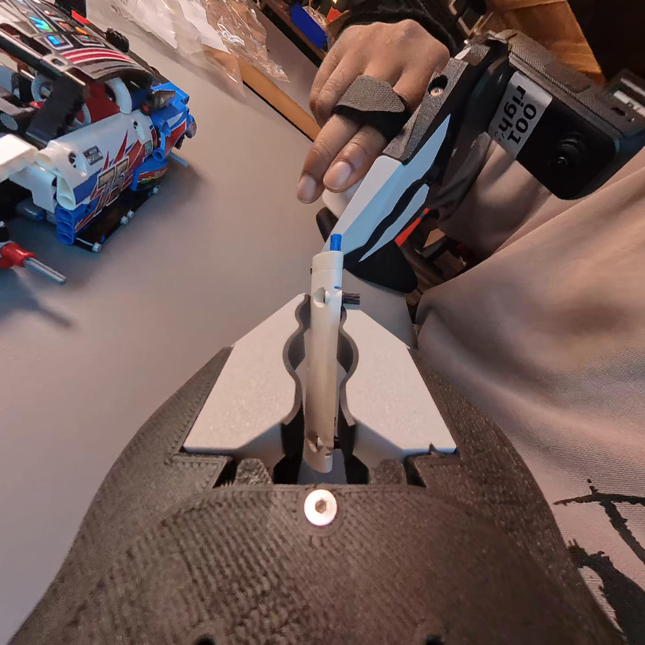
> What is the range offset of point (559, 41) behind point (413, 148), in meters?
3.758 meters
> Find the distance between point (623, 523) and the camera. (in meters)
0.146 meters
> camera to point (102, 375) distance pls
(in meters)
0.124 meters
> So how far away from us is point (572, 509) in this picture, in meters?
0.160 meters
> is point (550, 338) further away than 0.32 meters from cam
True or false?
False
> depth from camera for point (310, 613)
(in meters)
0.039 meters
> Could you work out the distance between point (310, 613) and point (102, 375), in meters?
0.132 meters
